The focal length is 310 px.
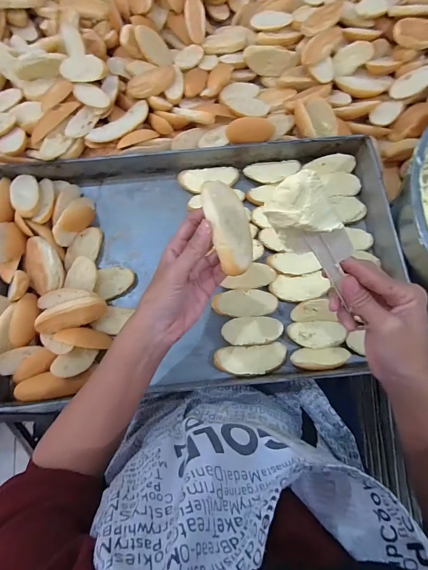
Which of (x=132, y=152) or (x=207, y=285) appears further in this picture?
(x=132, y=152)

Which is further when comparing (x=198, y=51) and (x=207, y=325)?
(x=198, y=51)

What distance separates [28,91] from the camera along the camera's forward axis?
1.640 ft

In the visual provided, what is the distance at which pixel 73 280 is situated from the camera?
452 millimetres

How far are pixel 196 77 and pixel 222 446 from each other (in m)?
0.563

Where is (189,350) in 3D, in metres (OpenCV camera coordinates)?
(-0.039, 0.100, 0.480)

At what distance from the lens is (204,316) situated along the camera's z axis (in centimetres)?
49.1

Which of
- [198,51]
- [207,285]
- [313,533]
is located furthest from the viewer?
[198,51]

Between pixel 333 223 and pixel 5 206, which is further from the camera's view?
pixel 5 206

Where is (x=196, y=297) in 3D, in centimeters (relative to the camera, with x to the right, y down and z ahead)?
(-2.0, 1.2, 33.3)

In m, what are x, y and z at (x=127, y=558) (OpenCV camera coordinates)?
(-0.051, 0.160, 0.188)

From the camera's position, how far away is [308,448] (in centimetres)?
29.9

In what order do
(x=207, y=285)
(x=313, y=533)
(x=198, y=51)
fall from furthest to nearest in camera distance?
(x=198, y=51) > (x=207, y=285) > (x=313, y=533)

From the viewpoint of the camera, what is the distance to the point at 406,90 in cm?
54.8

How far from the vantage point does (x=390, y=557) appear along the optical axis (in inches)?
7.60

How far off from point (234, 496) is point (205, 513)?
0.113 ft

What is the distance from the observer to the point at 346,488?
9.32 inches

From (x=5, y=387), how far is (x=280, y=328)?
1.354 feet

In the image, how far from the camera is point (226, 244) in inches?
11.12

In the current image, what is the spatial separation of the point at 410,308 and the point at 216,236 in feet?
0.608

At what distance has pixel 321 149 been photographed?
20.26 inches

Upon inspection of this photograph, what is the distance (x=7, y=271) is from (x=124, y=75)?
1.220ft

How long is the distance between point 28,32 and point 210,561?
0.813 metres
